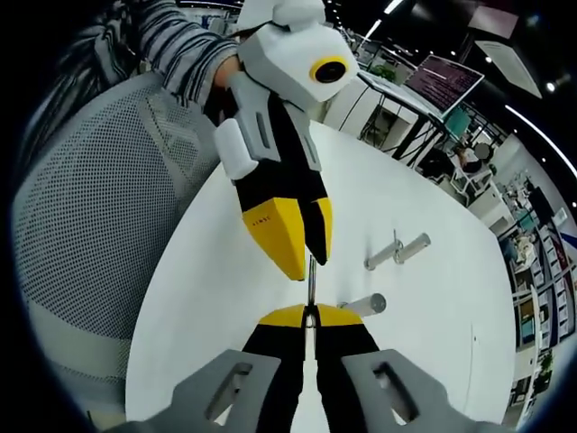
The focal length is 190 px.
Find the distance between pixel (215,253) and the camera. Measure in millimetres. 193 mm
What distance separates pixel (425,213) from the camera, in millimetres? 381 mm
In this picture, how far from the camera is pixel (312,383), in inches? 5.6 in
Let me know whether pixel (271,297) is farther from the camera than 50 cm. no
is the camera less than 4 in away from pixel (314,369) no
